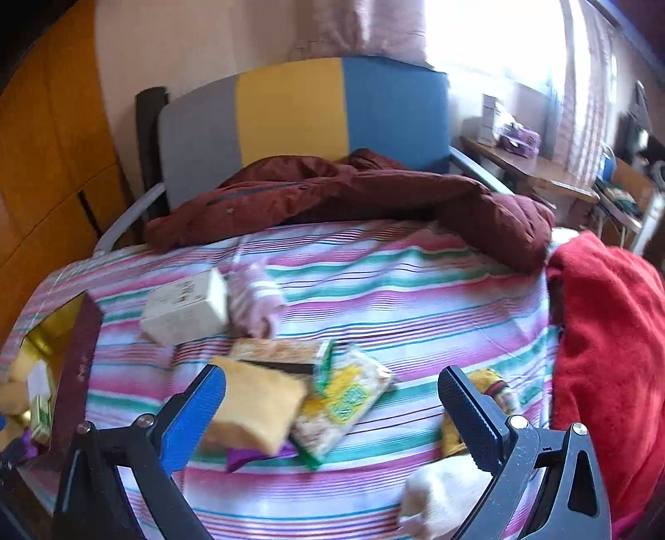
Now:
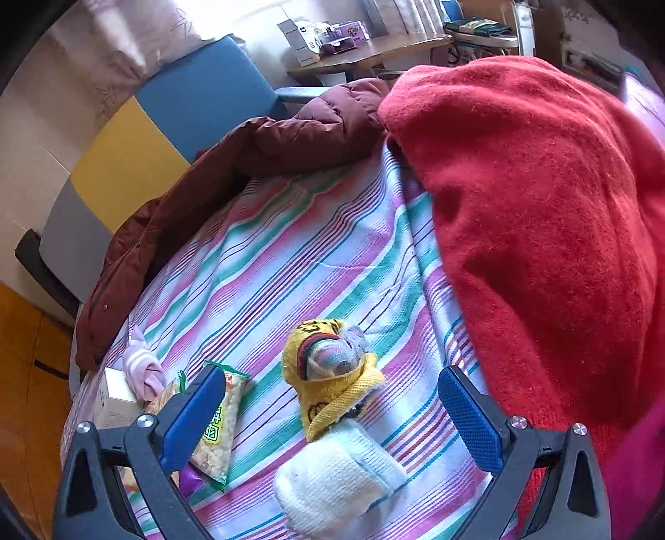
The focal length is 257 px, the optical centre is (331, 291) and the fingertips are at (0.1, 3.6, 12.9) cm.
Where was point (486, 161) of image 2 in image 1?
[606, 334]
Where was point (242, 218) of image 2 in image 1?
[422, 247]
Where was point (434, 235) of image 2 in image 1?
[555, 358]
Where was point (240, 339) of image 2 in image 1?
[394, 344]
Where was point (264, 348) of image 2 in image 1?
[416, 365]
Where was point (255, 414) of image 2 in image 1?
[388, 414]
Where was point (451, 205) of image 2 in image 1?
[577, 347]
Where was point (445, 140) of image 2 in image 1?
[593, 305]
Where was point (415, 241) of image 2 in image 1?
[547, 355]
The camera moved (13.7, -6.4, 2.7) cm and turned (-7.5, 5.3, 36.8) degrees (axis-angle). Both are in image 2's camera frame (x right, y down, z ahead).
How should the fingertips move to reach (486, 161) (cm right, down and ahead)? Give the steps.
In image 1: (606, 334)
Lens distortion: too large to triangulate
Depth by eye: about 13.8 cm
Right of the camera: about 10.9 cm
Down from the camera: about -9.1 cm
Offset = (right, down, depth) - fingertips = (10.9, -9.1, 13.8) - (0.1, 3.6, 12.9) = (10.8, -12.7, 0.9) cm
Between the fingers? no
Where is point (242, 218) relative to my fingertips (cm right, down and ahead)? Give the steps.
In image 1: (422, 247)
Lens distortion: too large to triangulate
Depth by eye: about 30.9 cm
Right of the camera: about -11.5 cm
Down from the camera: about -9.4 cm
Offset = (right, down, depth) - fingertips = (-11.5, -9.4, 30.9) - (0.1, 3.6, 12.9) = (-11.6, -13.0, 18.0) cm
Between the fingers? no
